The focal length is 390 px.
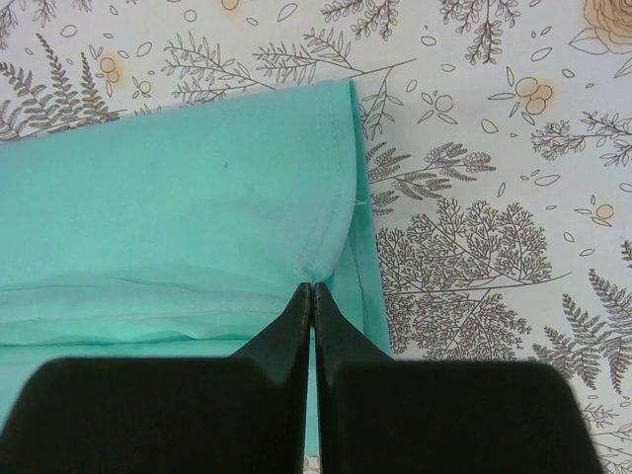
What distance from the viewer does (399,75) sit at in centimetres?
18.5

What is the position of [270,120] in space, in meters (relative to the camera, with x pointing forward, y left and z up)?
(0.199, 0.024, 0.062)

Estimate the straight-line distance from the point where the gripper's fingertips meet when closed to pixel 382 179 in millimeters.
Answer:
82

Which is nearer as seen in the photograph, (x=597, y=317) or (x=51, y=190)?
(x=597, y=317)

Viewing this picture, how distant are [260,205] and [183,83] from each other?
0.252 feet

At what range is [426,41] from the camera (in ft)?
0.587

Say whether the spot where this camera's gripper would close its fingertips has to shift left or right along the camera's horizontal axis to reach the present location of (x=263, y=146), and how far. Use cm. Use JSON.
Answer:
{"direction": "left", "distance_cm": 2.7}

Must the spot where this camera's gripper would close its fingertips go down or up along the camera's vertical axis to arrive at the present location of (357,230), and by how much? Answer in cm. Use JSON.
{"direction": "up", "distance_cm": 2.5}

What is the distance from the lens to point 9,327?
265 mm

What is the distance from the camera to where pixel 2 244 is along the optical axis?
241 mm

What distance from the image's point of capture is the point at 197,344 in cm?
24.7

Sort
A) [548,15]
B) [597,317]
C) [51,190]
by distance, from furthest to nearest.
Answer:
[51,190] > [597,317] > [548,15]

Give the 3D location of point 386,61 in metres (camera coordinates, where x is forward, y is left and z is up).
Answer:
(0.185, -0.034, 0.086)

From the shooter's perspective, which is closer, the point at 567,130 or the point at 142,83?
the point at 567,130

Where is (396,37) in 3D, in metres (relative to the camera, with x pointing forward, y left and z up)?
(0.180, -0.038, 0.096)

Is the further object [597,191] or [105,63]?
[105,63]

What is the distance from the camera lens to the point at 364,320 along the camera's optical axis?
0.222 m

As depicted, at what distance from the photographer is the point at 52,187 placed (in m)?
0.229

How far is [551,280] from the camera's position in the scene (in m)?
0.201

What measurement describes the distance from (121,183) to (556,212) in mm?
234

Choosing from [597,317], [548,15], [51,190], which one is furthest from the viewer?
[51,190]

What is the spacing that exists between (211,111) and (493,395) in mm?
203

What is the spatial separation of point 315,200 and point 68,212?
5.95 inches

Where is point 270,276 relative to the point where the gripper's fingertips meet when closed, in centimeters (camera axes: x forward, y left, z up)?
(7.4, 2.5, -0.1)

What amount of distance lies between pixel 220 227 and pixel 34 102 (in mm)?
135

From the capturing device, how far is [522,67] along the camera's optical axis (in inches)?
6.88
